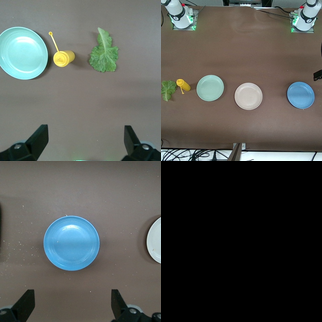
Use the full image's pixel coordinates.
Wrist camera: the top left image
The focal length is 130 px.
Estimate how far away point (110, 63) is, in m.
0.517
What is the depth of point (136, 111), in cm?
58.5
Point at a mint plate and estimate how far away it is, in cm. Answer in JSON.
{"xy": [20, 53], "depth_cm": 50.9}
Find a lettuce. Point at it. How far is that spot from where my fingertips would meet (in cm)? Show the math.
Where the fingertips would meet: pixel (87, 128), depth ≈ 16.4 cm
Lettuce: pixel (104, 55), depth ≈ 50.3 cm
Forward = object depth - fingertip depth = 50.3 - 16.4 = 33.9 cm
Right of the fingertips ≈ 4.5 cm
Down from the fingertips ≈ -16.0 cm
Straight-line distance = √(forward² + right² + down²) = √(33.9² + 4.5² + (-16.0)²) = 37.8 cm
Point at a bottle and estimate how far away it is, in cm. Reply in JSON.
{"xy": [64, 57], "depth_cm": 37.7}
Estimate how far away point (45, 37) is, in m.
0.503
